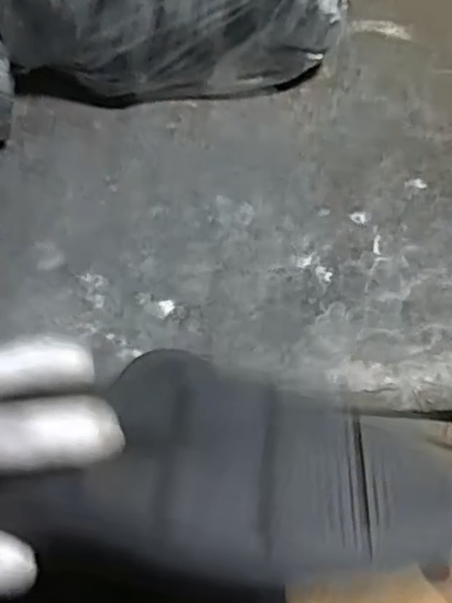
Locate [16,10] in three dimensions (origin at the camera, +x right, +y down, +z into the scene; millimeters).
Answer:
(-132, -184, 491)

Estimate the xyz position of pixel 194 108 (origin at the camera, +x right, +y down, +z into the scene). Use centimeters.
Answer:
(-2.1, -14.8, 57.0)

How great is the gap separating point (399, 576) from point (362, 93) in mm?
368

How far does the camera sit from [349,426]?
17.85 inches

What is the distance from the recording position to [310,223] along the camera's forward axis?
513 millimetres

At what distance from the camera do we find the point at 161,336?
491mm

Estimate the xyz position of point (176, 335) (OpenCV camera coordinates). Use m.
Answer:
(-0.033, 0.026, 0.489)

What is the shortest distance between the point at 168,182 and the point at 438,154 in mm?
206

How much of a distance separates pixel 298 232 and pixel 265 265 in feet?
0.117

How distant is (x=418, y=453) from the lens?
455 millimetres

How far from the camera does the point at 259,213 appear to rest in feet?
1.707

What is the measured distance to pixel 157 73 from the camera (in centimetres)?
50.7

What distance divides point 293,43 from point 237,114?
81 mm

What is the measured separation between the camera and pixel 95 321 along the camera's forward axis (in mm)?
498

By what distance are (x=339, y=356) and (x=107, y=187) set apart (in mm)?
221

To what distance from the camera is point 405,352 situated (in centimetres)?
45.8

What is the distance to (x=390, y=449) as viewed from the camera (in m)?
0.453

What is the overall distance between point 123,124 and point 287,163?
0.432 feet
